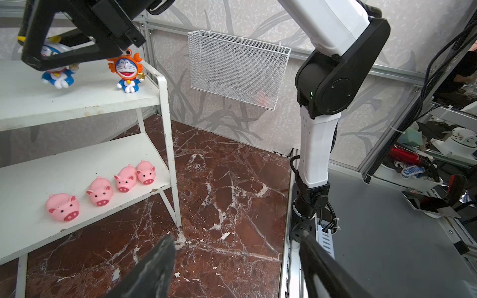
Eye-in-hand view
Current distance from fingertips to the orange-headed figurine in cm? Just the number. 24.3
